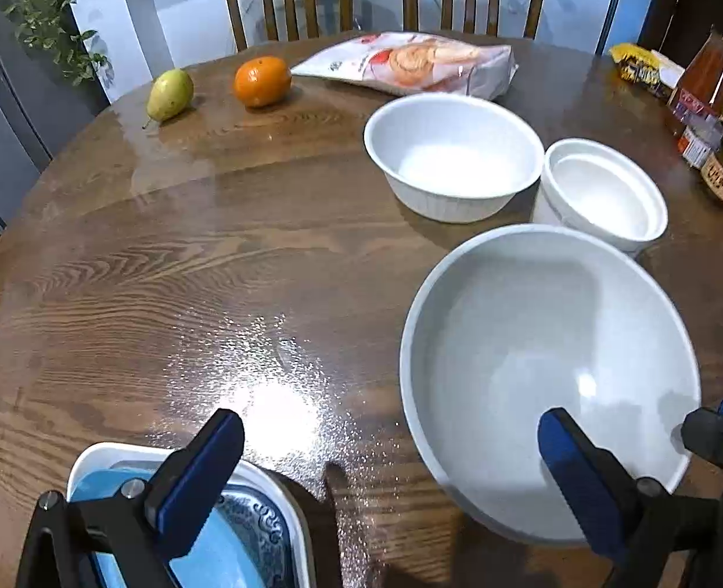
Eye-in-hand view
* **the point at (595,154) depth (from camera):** 18.2 centimetres
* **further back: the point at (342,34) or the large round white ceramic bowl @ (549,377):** The point at (342,34)
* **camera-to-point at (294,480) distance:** 15.6 centimetres
